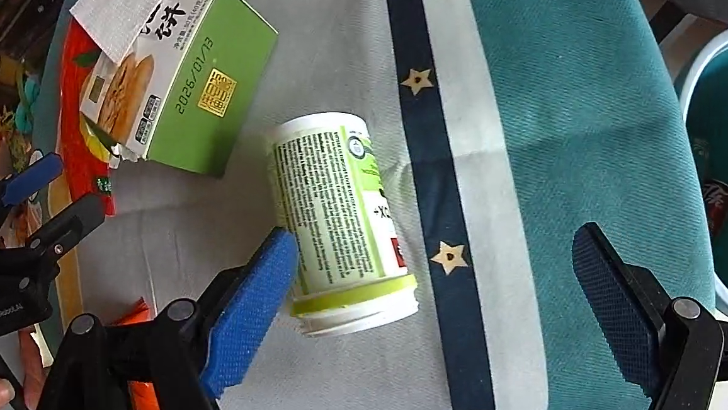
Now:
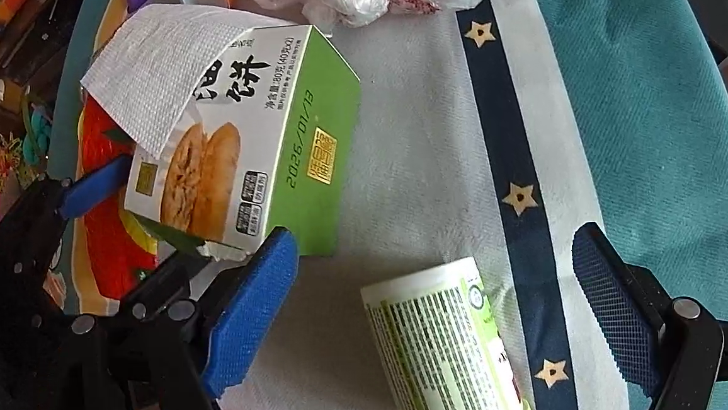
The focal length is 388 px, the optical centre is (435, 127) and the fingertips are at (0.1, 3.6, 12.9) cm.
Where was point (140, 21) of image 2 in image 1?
out of view
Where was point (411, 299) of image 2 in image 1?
[295, 138]
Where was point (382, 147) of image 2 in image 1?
[306, 46]
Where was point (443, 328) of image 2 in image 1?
[319, 166]
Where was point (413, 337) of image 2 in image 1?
[292, 172]
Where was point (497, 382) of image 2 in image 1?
[371, 231]
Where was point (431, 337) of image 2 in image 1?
[307, 173]
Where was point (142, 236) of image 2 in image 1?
[96, 145]
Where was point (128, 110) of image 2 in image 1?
[104, 31]
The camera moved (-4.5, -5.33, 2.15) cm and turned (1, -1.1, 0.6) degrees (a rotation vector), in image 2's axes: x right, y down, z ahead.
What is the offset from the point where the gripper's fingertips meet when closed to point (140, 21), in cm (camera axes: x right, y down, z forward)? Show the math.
Match in image 1: out of view, so can't triangulate
Depth by eye ≈ 18.9 cm
Right of the camera ≈ -18.9 cm
Down from the camera ≈ -6.8 cm
From the fingertips = (right, down, depth) - fingertips = (-18.9, -6.8, 18.9) - (0.1, 3.6, 12.9) = (-19.0, -10.4, 6.0) cm
Is that point where the fingertips would close? no
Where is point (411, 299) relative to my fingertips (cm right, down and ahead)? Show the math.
Match in image 1: (295, 138)
Lens distortion: small
Without the rotation = (295, 138) rotated by (-1, 1.1, -0.6) degrees = (303, 146)
Disparity in y = 146 - 299 = -153 px
Pixels from centre = 146 - 127 = 19 px
Depth = (focal length * move down - pixels from centre * move ahead) / disparity = (388 * (-5.33) - 19 * 2.15) / (-153) = (-2068.04 - 40.85) / (-153) = -2108.89 / (-153) = 13.8 cm
Right of the camera ≈ -0.9 cm
Down from the camera ≈ 6.6 cm
From the fingertips = (right, down, depth) - fingertips = (-0.9, 6.6, 13.8) - (0.1, 3.6, 12.9) = (-1.0, 3.0, 0.9) cm
Is that point where the fingertips would close? no
